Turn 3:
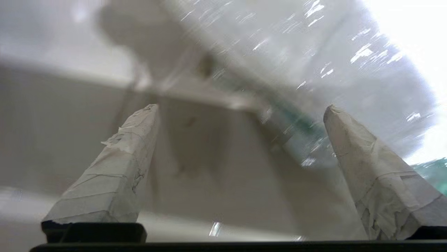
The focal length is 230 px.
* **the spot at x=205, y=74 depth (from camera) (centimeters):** 22.6
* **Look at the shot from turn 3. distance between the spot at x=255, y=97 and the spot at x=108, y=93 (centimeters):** 15.4
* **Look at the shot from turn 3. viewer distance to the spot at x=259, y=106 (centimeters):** 24.6
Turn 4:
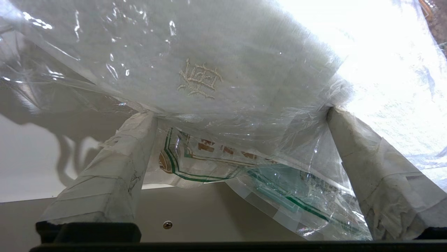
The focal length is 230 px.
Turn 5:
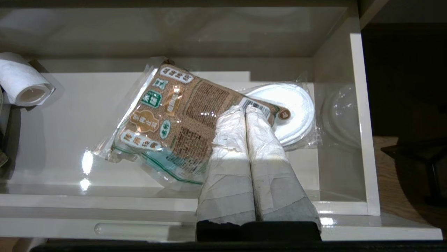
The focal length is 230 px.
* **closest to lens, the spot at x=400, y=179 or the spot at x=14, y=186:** spot at x=14, y=186
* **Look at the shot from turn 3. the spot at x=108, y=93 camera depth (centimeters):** 23.2
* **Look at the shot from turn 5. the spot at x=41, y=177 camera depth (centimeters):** 41.9
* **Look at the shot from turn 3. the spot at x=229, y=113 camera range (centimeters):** 24.7
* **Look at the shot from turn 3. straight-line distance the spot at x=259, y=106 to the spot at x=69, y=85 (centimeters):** 19.8
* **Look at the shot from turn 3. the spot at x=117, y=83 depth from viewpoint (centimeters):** 23.5
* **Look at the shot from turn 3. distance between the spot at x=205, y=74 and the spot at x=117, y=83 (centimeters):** 9.3
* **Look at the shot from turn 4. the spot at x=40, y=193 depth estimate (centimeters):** 17.9
